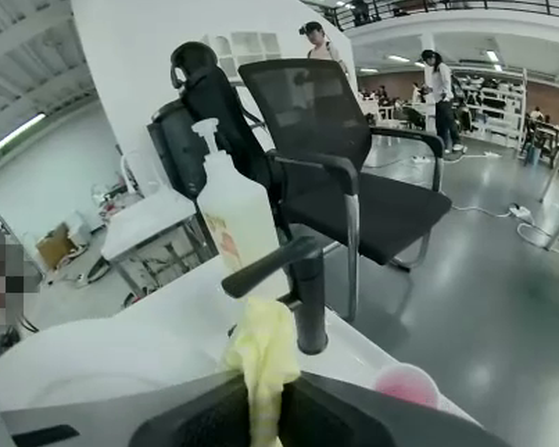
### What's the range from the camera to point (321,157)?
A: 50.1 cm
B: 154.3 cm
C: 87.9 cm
A

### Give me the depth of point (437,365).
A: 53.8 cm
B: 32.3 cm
A

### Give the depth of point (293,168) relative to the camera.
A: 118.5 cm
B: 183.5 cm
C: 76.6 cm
C

